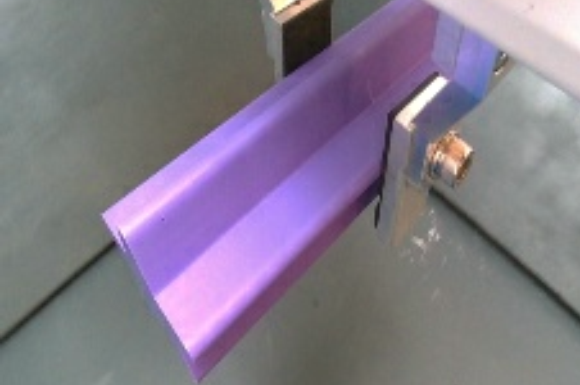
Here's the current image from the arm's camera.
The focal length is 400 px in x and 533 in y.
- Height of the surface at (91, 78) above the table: 3 in.
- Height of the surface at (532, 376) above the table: 0 in.
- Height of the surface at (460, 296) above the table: 0 in.
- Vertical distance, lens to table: 11 in.
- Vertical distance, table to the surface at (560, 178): 2 in.
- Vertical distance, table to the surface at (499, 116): 2 in.
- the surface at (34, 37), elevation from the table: 4 in.
